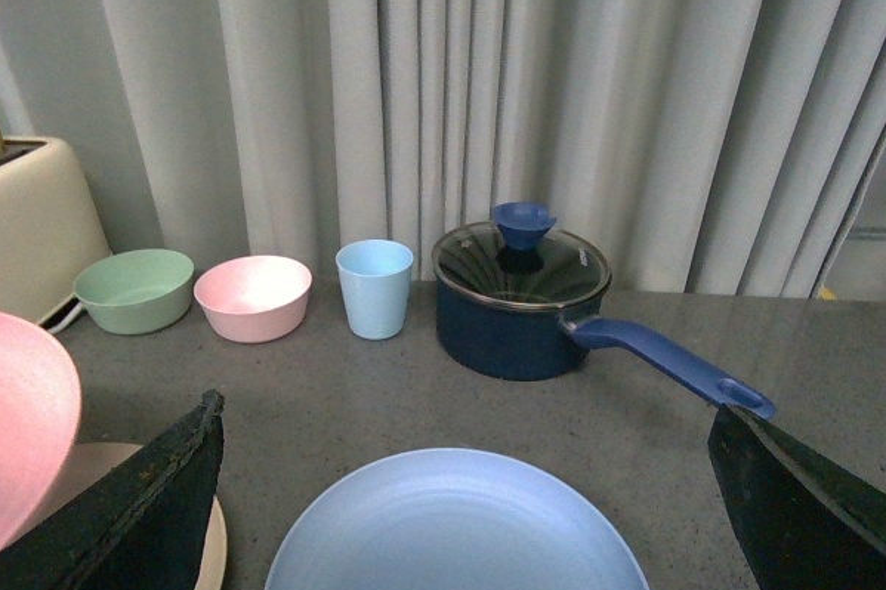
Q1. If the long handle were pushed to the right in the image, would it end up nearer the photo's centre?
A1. no

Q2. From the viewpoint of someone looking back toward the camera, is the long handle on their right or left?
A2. left

